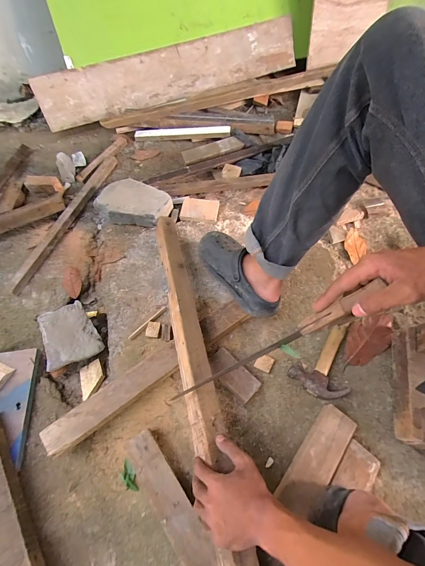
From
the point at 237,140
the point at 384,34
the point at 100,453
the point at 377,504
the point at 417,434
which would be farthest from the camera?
the point at 237,140

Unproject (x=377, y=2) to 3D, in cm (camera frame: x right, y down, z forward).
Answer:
(68.1, -115.8, 113.7)

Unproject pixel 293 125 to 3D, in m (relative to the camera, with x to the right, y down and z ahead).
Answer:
(0.310, -0.599, 1.050)

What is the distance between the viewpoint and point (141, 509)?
517mm

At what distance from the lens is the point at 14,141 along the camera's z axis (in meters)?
1.038

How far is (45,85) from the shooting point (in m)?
0.945

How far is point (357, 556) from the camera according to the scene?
0.252m

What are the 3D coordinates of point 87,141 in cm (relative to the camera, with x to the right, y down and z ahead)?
(-46.6, -52.6, 102.6)

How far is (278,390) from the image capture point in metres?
0.610

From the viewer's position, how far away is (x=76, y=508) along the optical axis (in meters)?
0.518

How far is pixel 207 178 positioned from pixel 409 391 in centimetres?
80.2

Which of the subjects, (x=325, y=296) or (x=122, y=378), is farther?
(x=122, y=378)

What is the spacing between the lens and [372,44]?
1.112ft

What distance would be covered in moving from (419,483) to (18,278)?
1.021m

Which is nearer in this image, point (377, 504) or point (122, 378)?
point (377, 504)

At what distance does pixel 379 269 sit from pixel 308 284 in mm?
441

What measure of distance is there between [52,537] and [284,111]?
1461 mm

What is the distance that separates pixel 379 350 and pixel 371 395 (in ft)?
0.352

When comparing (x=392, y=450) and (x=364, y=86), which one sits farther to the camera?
(x=392, y=450)

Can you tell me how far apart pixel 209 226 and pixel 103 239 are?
324mm

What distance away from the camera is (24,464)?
0.554 meters

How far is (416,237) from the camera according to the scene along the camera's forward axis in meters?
0.367

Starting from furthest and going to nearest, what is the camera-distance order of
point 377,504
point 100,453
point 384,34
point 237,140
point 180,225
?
1. point 237,140
2. point 180,225
3. point 100,453
4. point 377,504
5. point 384,34
